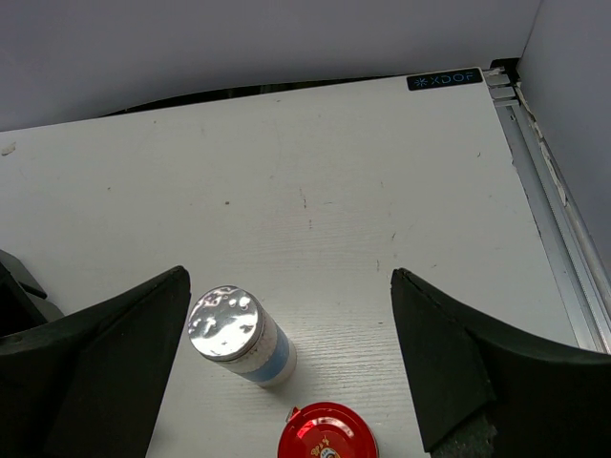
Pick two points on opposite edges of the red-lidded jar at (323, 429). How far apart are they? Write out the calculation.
Real span ~ 5.7 cm
Endpoints: (284, 429), (369, 429)
Span in pixels = 369 - 284 = 85 px
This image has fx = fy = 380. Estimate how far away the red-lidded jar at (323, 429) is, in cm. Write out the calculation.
Depth = focal length * real span / span in pixels = 380 * 5.7 / 85 = 25.5 cm
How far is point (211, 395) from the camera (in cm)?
40.4
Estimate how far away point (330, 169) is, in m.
0.527
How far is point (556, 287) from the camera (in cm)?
39.6
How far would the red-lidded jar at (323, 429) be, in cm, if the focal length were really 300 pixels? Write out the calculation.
Depth = focal length * real span / span in pixels = 300 * 5.7 / 85 = 20.1 cm
